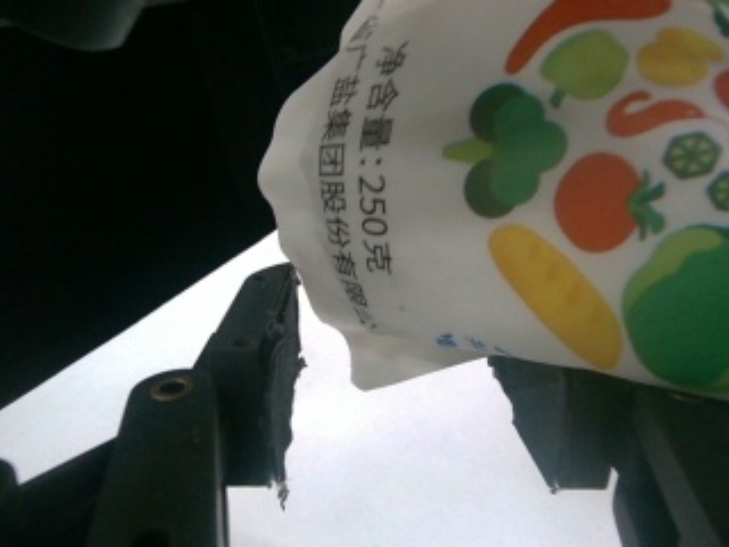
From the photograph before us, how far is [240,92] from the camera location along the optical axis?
120.9 centimetres

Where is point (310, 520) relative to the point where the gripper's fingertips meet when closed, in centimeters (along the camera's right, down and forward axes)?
(-2.9, 9.8, 9.5)

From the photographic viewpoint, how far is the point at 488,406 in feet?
0.794

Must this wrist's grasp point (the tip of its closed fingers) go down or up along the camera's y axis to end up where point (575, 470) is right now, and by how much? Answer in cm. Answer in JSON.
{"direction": "down", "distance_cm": 2.7}

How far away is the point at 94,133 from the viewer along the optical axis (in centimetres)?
100.5

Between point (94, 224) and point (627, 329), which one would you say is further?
point (94, 224)

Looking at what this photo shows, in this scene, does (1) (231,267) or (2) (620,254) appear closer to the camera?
(2) (620,254)

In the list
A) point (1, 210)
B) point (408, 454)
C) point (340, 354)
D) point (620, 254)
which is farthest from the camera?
point (1, 210)

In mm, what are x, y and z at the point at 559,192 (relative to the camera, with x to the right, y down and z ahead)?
(25, -11, 65)

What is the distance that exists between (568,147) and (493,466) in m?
0.179

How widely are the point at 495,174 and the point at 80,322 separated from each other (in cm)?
111.9

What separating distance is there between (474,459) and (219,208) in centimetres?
109.9

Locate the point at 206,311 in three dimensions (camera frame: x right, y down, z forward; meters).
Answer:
(-0.135, 0.032, 0.418)

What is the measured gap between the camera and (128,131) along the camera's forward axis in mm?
1046

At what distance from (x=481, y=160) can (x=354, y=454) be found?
19.6 cm

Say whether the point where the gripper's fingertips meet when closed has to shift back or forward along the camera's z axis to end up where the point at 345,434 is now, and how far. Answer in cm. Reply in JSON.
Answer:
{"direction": "forward", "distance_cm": 13.6}

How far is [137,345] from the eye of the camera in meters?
0.389

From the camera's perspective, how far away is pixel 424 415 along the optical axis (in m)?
0.247

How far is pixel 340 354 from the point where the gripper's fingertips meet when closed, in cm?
20.5

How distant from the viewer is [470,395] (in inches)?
9.93

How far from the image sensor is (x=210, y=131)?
3.871ft

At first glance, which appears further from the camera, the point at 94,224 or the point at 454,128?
the point at 94,224

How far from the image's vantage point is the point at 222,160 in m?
1.208

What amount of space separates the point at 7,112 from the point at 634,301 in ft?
3.720

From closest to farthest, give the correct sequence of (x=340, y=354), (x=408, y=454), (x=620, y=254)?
(x=620, y=254) < (x=408, y=454) < (x=340, y=354)

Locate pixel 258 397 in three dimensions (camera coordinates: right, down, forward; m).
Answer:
(-0.017, 0.020, 0.079)

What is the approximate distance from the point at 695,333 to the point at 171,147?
3.923 ft
